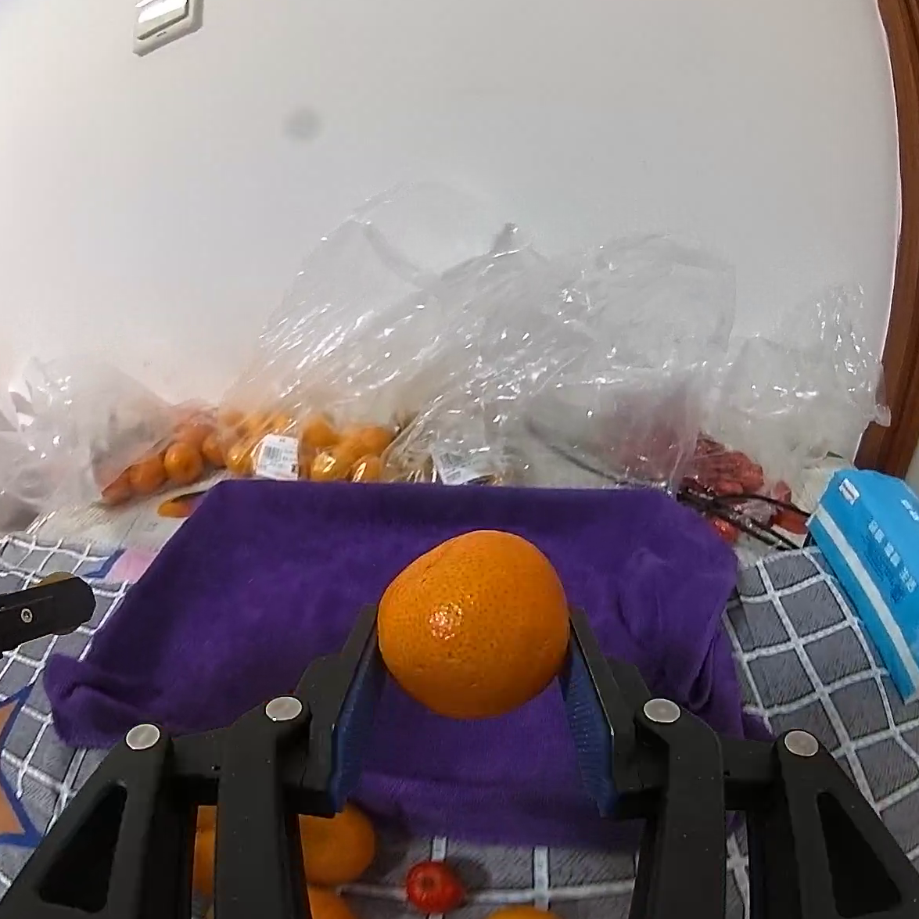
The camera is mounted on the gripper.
### Tell me the distance between the small red fruit @ [435, 889] and the large orange @ [474, 618]. Give it in inches.
approx 5 inches

### Say which is nearer to the lens: the large orange @ [474, 618] or the purple towel @ [261, 586].
The nearer one is the large orange.

### Need depth of the blue tissue pack from the camera. Give it in inches.
Estimated at 9 inches.

